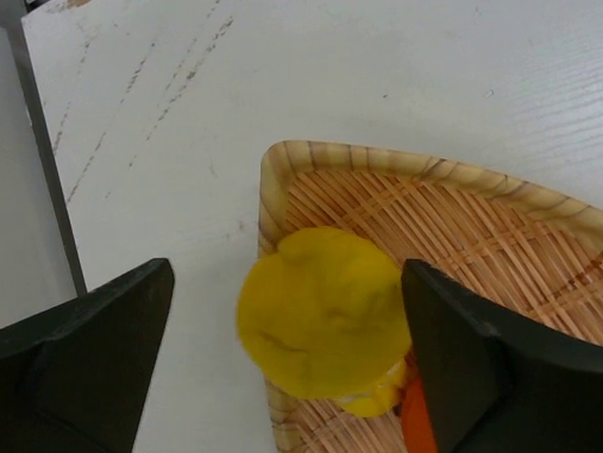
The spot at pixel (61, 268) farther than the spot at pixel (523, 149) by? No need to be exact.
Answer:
about 16cm
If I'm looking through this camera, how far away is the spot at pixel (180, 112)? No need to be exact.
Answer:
about 26cm
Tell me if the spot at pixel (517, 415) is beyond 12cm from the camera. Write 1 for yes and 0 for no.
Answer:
0
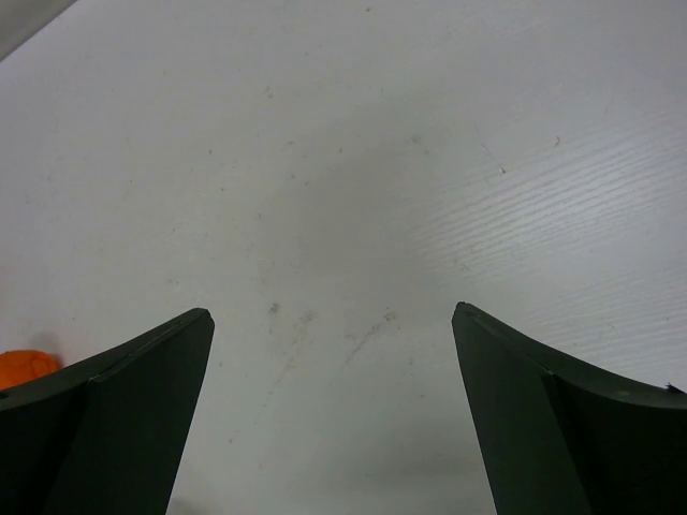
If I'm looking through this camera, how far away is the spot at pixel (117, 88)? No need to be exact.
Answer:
about 45cm
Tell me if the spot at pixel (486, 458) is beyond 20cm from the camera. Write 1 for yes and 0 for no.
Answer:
0
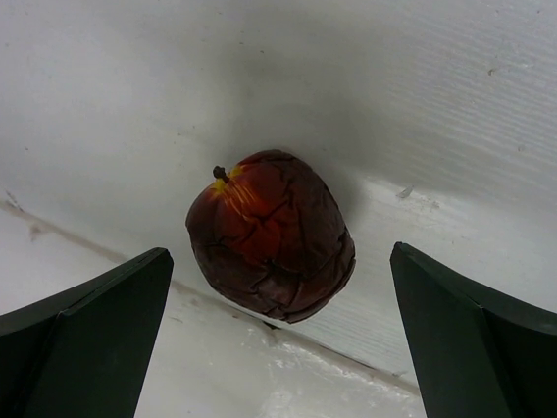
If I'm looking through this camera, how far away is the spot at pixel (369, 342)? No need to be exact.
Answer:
about 22cm
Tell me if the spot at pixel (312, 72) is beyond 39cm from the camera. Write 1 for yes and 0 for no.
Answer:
0
